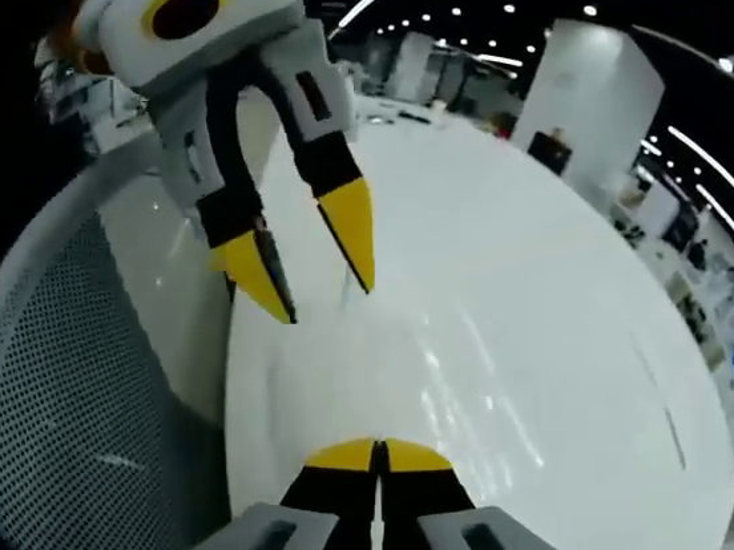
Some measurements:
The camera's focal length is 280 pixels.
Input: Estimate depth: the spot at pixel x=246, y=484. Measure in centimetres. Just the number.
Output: 12.9
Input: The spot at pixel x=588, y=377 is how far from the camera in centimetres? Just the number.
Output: 23.9
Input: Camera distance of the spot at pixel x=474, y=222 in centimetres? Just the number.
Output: 43.0
